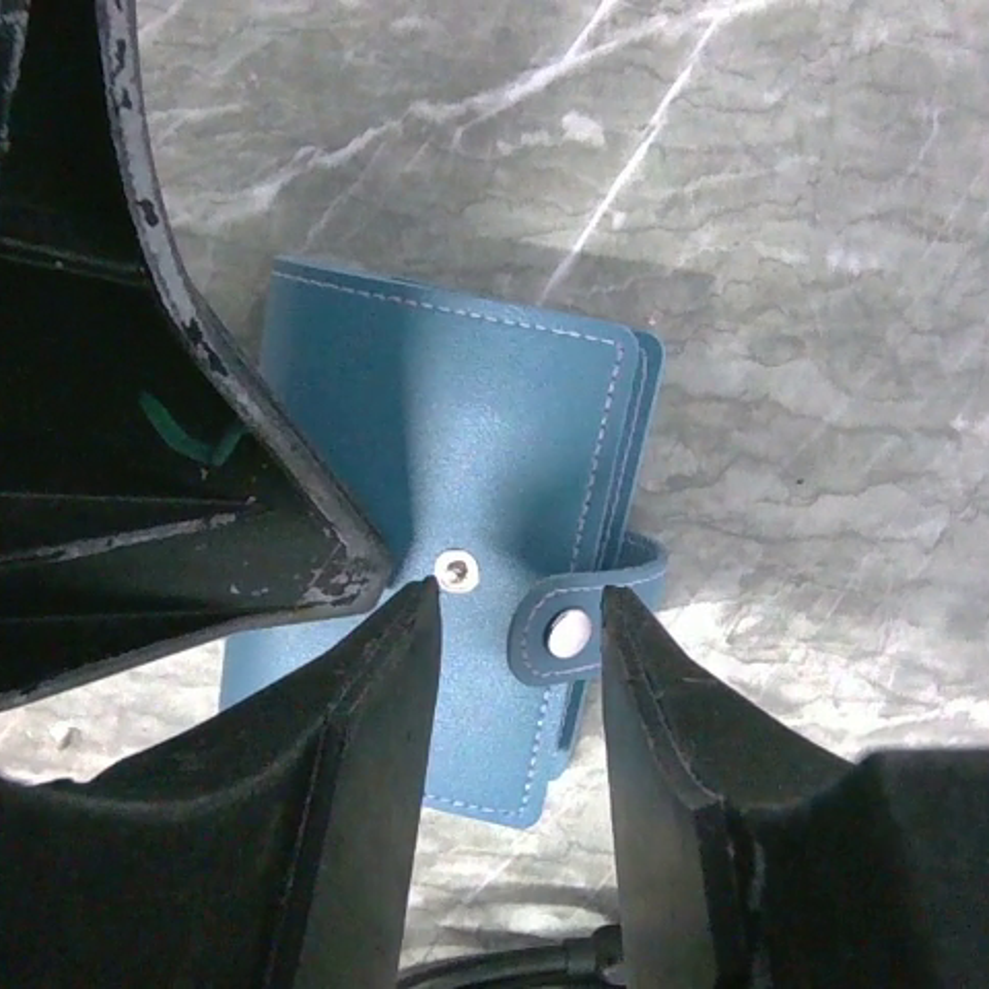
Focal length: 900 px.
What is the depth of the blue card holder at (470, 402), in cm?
18.2
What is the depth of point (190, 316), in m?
0.108
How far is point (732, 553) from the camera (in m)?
0.196
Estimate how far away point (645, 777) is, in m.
0.074
